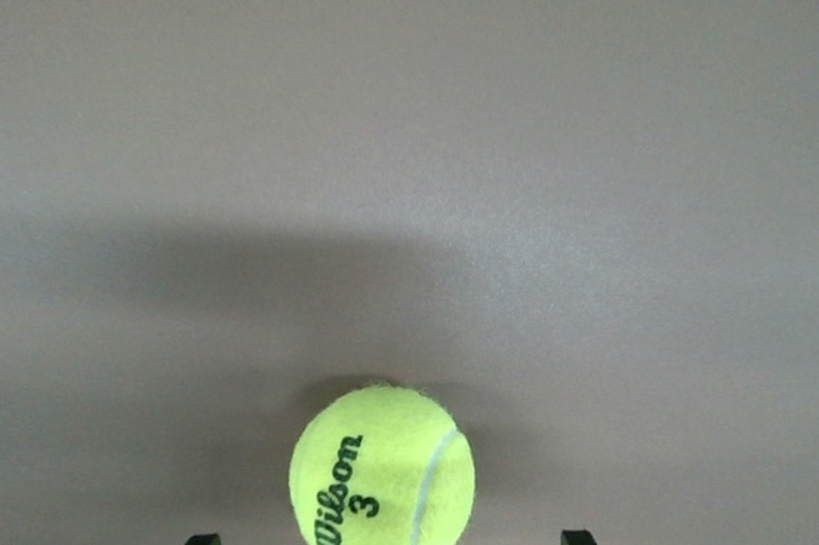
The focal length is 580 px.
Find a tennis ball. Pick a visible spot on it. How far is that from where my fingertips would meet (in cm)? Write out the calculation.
Where the fingertips would meet: pixel (392, 542), depth ~ 16.4 cm
Tennis ball: pixel (382, 473), depth ~ 18.8 cm
Ahead = object depth - fingertip depth = 18.8 - 16.4 = 2.4 cm
Right of the fingertips ~ -0.5 cm
Down from the fingertips ~ -1.4 cm
Straight-line distance = sqrt(ahead**2 + right**2 + down**2) = sqrt(2.4**2 + (-0.5)**2 + (-1.4)**2) = 2.8 cm
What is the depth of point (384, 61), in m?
0.225
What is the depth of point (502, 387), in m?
0.246
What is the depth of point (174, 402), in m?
0.237
